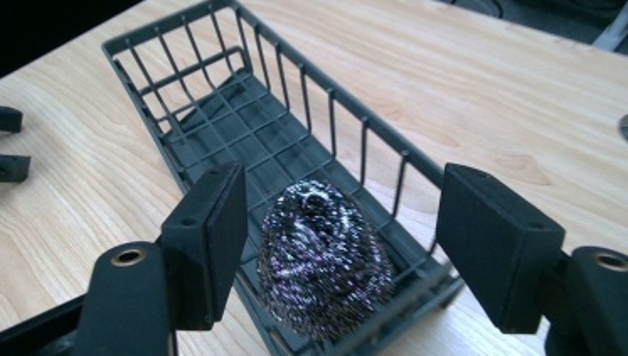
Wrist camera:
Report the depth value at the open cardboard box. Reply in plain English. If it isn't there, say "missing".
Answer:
missing
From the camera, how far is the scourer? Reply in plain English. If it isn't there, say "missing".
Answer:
Somewhere near 5.3 inches.
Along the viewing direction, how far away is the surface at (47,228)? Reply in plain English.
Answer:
The camera is 10.8 inches from the surface at (47,228).
